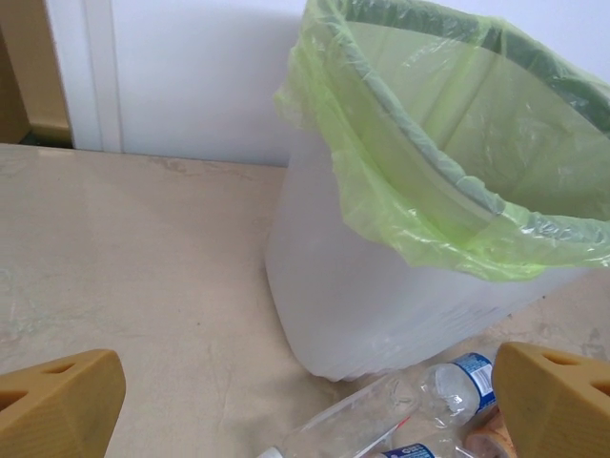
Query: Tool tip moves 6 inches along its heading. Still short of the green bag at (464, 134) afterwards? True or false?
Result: True.
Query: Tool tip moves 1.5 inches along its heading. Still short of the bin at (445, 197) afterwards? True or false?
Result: True.
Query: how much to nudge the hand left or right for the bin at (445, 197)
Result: Right: 0.063 metres.
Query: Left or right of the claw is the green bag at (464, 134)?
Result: Right.
